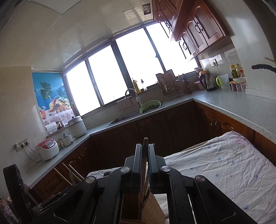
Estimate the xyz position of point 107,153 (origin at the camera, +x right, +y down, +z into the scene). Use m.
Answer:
(-0.432, 0.580, 1.483)

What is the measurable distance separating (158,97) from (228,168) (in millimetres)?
1550

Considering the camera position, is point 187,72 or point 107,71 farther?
point 107,71

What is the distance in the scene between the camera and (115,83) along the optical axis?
80.79 inches

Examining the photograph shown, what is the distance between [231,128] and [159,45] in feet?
6.025

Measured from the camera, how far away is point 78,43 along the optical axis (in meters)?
1.522

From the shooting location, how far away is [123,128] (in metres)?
1.362

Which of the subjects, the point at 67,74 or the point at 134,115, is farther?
the point at 67,74

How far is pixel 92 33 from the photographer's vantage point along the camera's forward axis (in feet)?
4.677

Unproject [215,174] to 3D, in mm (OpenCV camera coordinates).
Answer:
(231, 189, 244)

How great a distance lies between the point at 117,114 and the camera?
6.356ft

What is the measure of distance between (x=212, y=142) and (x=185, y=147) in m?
0.983

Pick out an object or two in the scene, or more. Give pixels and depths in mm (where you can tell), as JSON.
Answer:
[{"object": "holder", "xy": [152, 208], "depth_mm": 148}, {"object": "grey counter", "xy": [232, 109], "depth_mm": 467}, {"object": "wooden chopstick", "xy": [145, 143]}]

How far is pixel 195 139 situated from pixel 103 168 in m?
1.320

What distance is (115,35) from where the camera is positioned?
5.909 ft

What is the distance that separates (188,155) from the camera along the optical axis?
39.4cm

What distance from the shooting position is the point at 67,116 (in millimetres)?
1964
